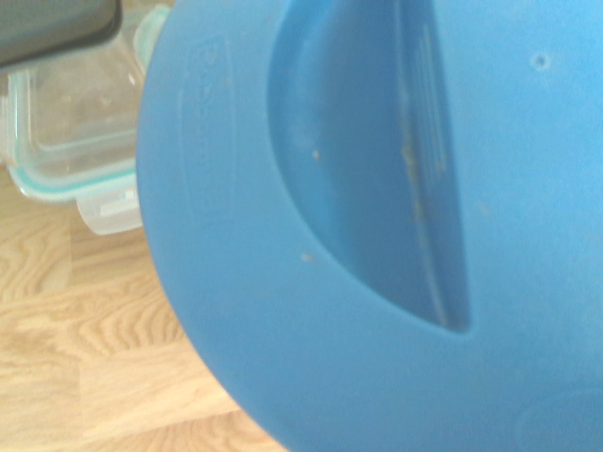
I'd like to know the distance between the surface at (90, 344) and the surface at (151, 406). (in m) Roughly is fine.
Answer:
0.06
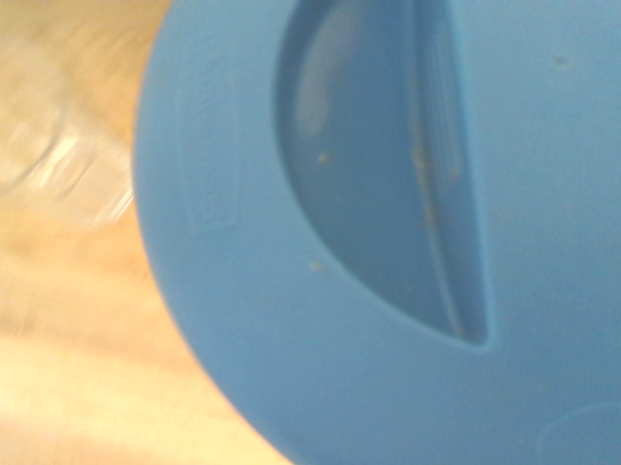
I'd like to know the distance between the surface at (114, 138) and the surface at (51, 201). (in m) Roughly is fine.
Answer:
0.06
